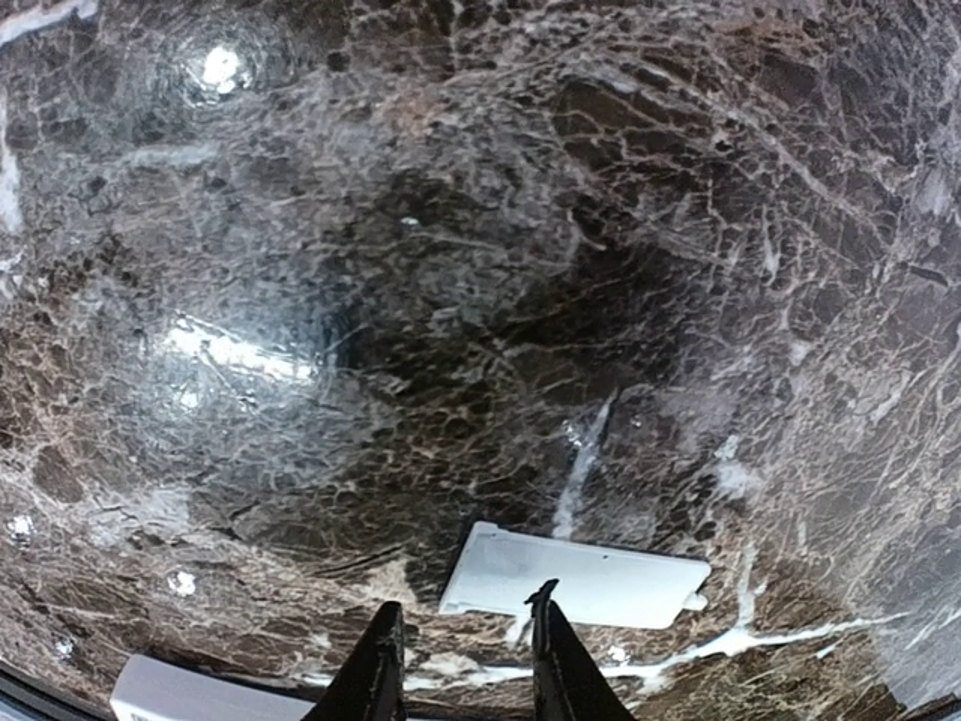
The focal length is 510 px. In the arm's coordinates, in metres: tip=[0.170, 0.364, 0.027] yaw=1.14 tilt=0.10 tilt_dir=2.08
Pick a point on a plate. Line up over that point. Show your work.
Plate: pixel (578, 579)
Where the gripper would land: (464, 577)
Error right in the image ≈ 0.026 m
Error up in the image ≈ -0.004 m
Image right, in the arm's axes = (cos(yaw), sin(yaw)) = (cos(1.14), sin(1.14)) = (0.418, 0.909)
Image up, in the arm's axes = (-sin(yaw), cos(yaw)) = (-0.909, 0.418)
Move = error right × image right + error up × image up = 0.026 × (0.418, 0.909) + (-0.004) × (-0.909, 0.418) = (0.015, 0.022) m
Target = tip + move = (0.170, 0.364) + (0.015, 0.022) = (0.185, 0.386) m
Distance to move = √(0.015² + 0.022²) = 0.027 m
Lined up before the move (within 0.02 m)? 0.027 ≥ 0.02, so no
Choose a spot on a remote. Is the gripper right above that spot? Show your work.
Remote: pixel (180, 694)
Where the gripper would land: (464, 577)
Error right in the image ≈ -0.082 m
Error up in the image ≈ -0.045 m
Image right, in the arm's axes = (cos(yaw), sin(yaw)) = (cos(1.14), sin(1.14)) = (0.418, 0.909)
Image up, in the arm's axes = (-sin(yaw), cos(yaw)) = (-0.909, 0.418)
Move = error right × image right + error up × image up = -0.082 × (0.418, 0.909) + (-0.045) × (-0.909, 0.418) = (0.007, -0.093) m
Target = tip + move = (0.170, 0.364) + (0.007, -0.093) = (0.177, 0.271) m
Distance to move = √(0.007² + (-0.093)²) = 0.093 m
Lined up (within 0.02 m)? 0.093 ≥ 0.02, so no
